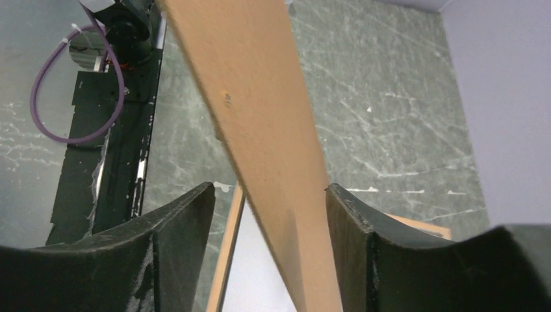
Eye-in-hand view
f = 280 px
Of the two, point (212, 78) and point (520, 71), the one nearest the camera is point (212, 78).
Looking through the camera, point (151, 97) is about 499 millimeters away.
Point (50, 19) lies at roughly 489 millimeters from the camera.
